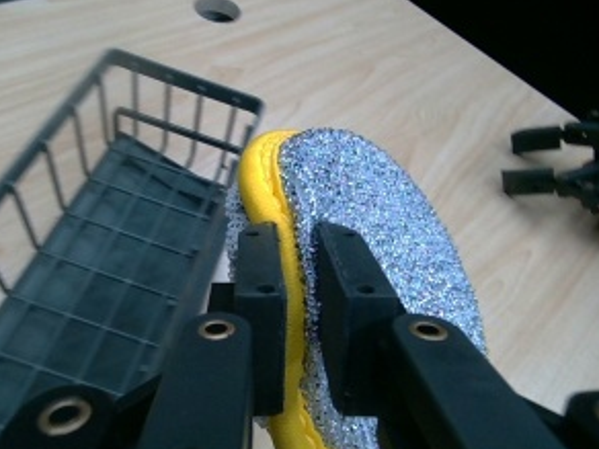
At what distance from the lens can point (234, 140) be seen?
0.36m

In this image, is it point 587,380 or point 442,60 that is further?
point 442,60

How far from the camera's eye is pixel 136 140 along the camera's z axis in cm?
32.8

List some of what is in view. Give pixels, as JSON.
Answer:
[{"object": "wire basket", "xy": [72, 242]}]

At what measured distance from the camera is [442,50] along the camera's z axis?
0.54 metres

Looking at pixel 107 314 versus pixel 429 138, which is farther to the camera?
pixel 429 138

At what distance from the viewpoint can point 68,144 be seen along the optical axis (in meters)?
0.31

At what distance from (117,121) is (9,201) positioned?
9.9cm

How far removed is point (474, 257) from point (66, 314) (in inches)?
11.72

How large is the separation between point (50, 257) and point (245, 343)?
0.794ft

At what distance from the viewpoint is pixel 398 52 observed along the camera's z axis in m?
0.51

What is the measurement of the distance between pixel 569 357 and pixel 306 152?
0.29 metres

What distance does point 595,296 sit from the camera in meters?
0.38

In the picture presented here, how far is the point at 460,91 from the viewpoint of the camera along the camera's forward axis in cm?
49.8

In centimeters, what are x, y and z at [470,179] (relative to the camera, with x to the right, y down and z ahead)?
(15.2, -4.0, 41.8)

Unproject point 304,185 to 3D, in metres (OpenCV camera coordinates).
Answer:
(0.001, -0.011, 0.131)

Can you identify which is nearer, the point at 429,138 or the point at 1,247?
the point at 1,247

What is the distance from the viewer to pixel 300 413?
0.310 ft
